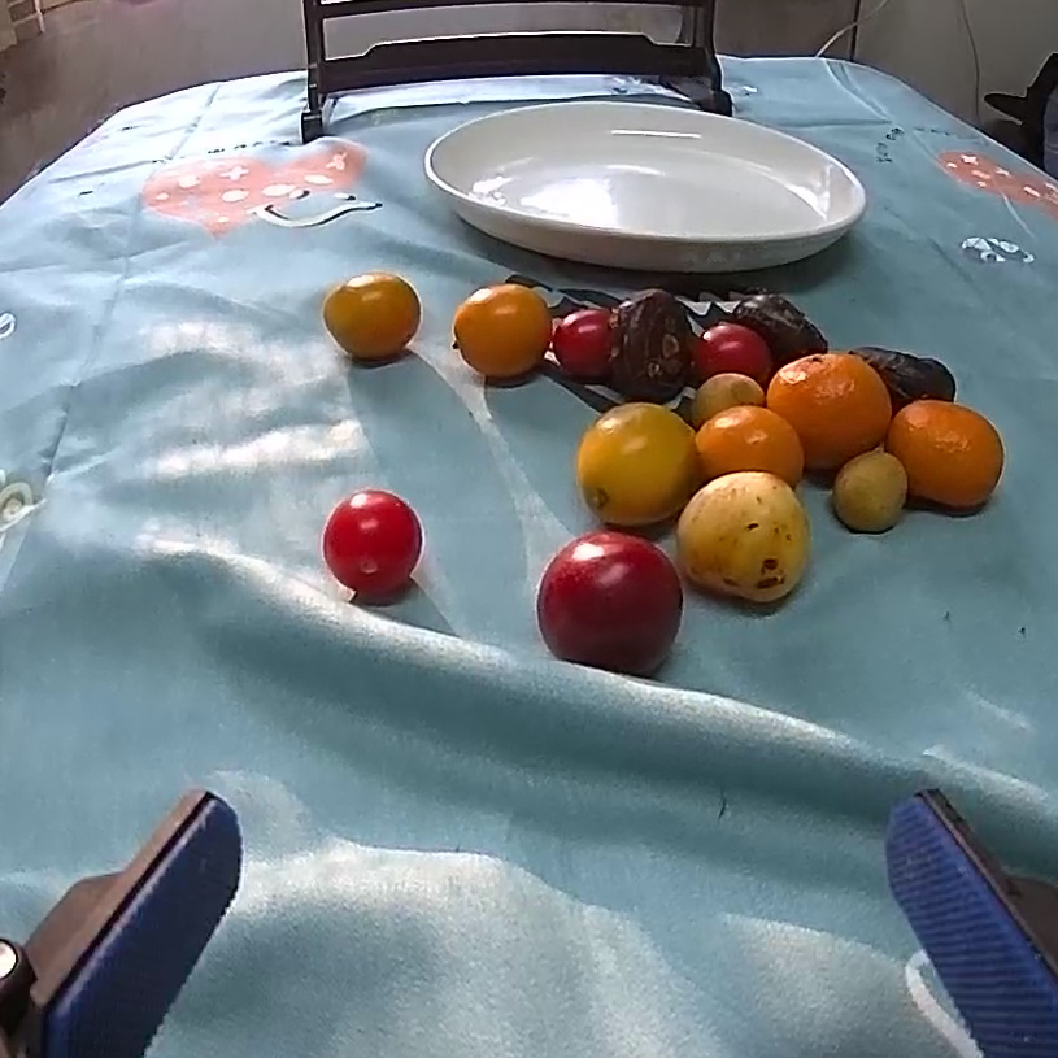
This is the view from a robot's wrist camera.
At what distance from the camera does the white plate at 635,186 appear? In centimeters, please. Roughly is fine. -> Approximately 46 centimeters
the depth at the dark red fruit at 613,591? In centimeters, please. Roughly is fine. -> Approximately 20 centimeters
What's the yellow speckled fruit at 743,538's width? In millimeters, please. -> Approximately 38 millimeters
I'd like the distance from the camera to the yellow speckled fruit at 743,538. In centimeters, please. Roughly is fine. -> Approximately 22 centimeters
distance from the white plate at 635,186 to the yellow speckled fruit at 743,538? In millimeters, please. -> Approximately 332 millimeters
